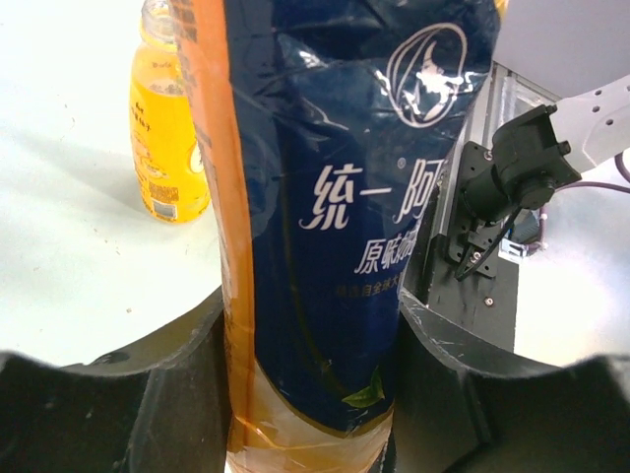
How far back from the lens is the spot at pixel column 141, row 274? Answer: 35.9 centimeters
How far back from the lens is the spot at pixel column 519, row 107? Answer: 63.1 centimeters
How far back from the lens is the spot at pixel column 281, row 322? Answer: 8.5 centimeters
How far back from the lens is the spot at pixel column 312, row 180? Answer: 6.7 centimeters
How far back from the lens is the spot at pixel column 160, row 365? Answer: 6.9 centimeters
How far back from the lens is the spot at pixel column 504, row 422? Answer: 5.0 centimeters
